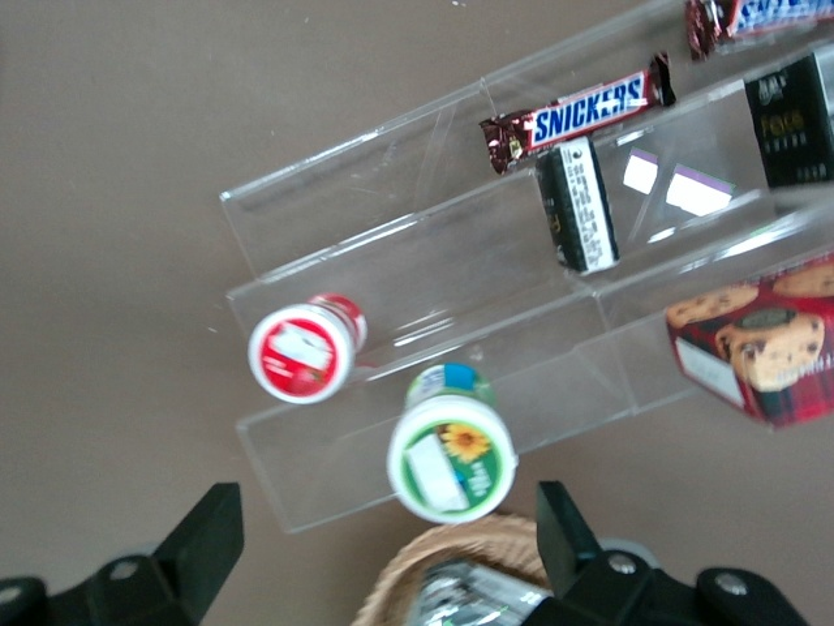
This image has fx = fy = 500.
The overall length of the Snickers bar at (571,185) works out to 7.5cm.
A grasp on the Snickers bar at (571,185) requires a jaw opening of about 3.5cm.
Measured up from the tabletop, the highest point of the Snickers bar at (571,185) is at 14.2cm.
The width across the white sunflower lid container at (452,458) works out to 5.4cm.
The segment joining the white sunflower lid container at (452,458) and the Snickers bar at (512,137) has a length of 25.9cm.
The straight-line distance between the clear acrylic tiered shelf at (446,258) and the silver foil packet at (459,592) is 26.9cm.
